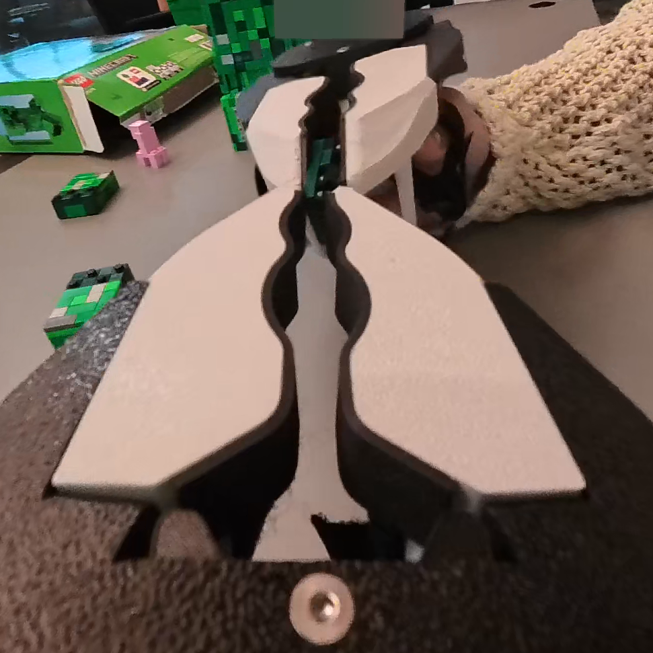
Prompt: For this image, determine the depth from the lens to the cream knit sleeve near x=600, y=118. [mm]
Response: Close to 280mm.

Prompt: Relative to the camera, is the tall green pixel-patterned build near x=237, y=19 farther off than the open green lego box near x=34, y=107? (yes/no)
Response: no

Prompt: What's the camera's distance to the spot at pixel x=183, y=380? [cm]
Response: Depth: 7.9cm.

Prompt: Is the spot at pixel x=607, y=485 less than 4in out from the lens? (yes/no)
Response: yes

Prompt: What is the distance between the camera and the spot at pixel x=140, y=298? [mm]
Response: The spot at pixel x=140, y=298 sits about 91mm away.

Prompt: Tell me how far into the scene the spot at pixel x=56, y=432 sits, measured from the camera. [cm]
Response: That's 7.2cm.

